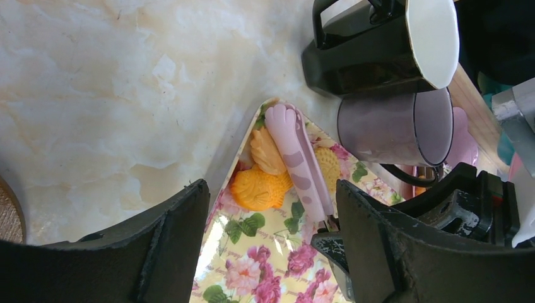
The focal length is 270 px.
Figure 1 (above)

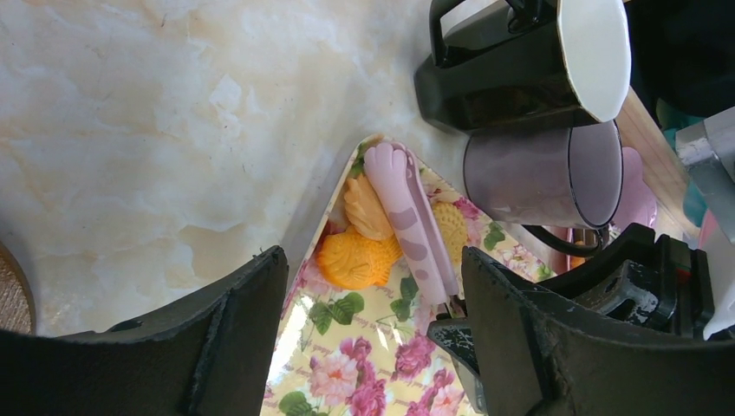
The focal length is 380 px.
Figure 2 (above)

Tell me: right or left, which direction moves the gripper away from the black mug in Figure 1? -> left
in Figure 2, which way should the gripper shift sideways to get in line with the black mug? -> right
